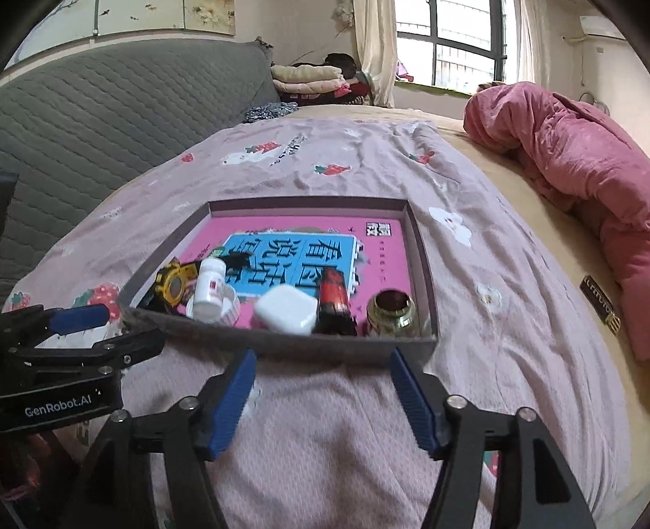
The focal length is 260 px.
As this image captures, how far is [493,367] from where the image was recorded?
0.172 m

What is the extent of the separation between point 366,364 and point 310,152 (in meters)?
0.545

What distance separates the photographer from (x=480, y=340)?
0.650ft

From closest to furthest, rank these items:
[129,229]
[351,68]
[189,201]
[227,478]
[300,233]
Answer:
[227,478]
[300,233]
[129,229]
[189,201]
[351,68]

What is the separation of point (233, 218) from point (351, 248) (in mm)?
197

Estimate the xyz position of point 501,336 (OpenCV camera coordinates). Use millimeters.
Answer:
(170, 65, 200)

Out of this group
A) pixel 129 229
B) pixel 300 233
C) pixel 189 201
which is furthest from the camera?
pixel 189 201

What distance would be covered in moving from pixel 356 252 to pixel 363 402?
167 mm

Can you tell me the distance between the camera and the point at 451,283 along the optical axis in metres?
0.255

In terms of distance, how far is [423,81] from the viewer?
100.99 inches

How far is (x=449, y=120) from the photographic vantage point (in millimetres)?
1239

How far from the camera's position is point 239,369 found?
3.64 inches

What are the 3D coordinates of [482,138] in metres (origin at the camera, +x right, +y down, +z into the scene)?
(0.587, -0.485, 0.755)

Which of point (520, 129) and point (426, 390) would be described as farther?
point (520, 129)

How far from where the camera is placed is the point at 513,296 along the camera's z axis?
22.8 cm

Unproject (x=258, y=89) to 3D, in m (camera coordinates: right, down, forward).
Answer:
(-0.417, -1.114, 1.323)

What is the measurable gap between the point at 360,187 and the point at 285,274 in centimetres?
25.5

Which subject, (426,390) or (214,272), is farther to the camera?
(214,272)

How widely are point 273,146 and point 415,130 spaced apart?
0.442 m

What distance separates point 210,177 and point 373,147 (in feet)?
1.318

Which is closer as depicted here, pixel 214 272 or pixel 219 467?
pixel 219 467

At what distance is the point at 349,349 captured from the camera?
17.0cm

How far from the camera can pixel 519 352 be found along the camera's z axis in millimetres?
179
